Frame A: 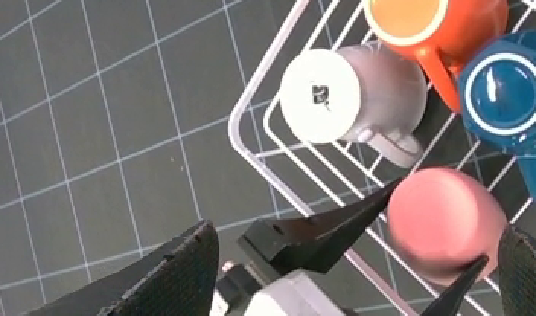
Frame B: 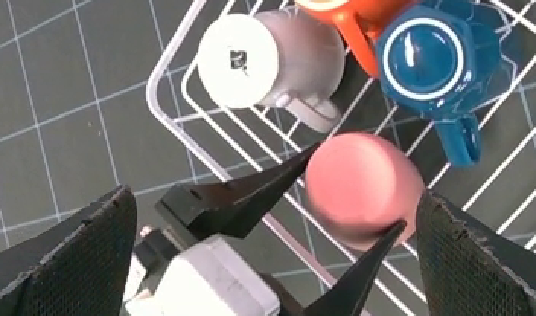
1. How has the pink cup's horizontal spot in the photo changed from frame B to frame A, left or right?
right
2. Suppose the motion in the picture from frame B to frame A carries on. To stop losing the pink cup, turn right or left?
right
